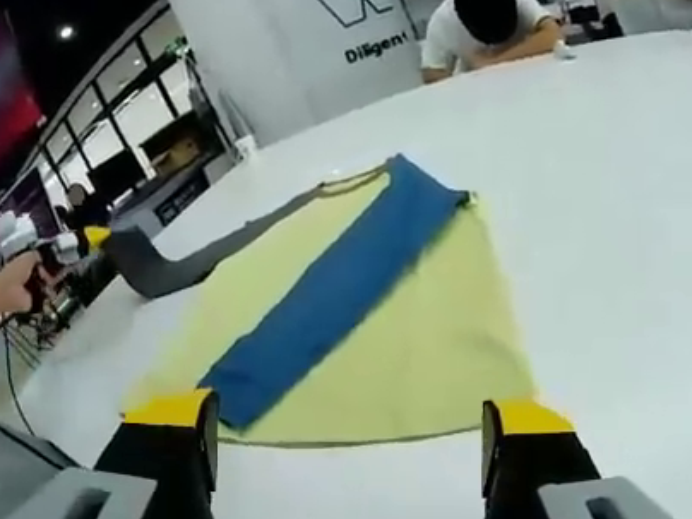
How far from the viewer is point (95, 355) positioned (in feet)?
1.467

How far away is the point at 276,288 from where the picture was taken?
382 mm

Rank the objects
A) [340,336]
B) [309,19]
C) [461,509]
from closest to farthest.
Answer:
[461,509]
[340,336]
[309,19]

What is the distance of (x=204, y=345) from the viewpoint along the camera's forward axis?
34.9 centimetres

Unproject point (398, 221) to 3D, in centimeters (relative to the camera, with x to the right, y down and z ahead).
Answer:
(5.5, -3.9, 37.6)

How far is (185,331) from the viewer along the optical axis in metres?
0.393

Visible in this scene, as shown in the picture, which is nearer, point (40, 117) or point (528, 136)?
point (528, 136)

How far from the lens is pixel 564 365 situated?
17.2 cm

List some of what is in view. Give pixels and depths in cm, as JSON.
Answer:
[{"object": "yellow template", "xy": [446, 348], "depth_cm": 22.5}, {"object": "garment", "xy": [333, 286], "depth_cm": 33.6}]

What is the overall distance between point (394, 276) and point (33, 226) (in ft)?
1.693

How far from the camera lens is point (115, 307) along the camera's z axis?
585 millimetres

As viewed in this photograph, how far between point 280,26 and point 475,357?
2.970m

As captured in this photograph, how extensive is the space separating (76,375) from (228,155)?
2571 mm

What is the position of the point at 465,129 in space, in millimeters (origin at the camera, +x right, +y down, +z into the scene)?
(203, -217, 561)

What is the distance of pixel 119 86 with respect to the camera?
3412 millimetres

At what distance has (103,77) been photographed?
3.352 m

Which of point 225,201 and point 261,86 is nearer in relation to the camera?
point 225,201

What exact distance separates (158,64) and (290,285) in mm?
4128
